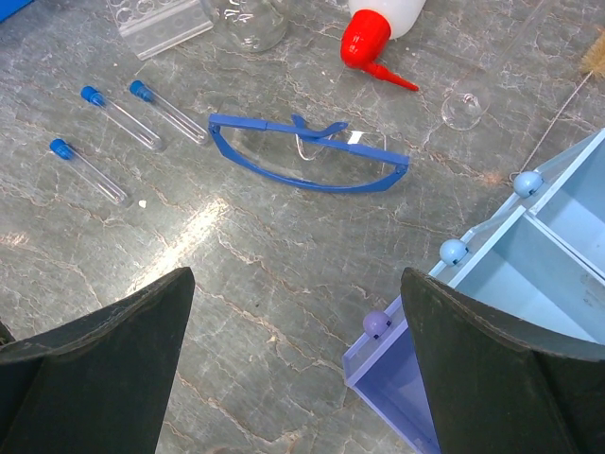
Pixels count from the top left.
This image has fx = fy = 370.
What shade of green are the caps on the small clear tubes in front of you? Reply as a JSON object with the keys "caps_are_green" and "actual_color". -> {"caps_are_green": false, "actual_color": "blue"}
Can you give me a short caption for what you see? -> Blue-framed safety glasses, capped tubes and other lab items lie scattered on a grey surface beside a light blue tray.
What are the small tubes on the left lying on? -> They are lying on a grey, stone-patterned surface.
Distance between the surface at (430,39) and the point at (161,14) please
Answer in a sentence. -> The straight-line distance between the surface at (430,39) and the point at (161,14) is 23.3 centimeters.
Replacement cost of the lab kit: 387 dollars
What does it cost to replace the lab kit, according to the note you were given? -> 387 dollars
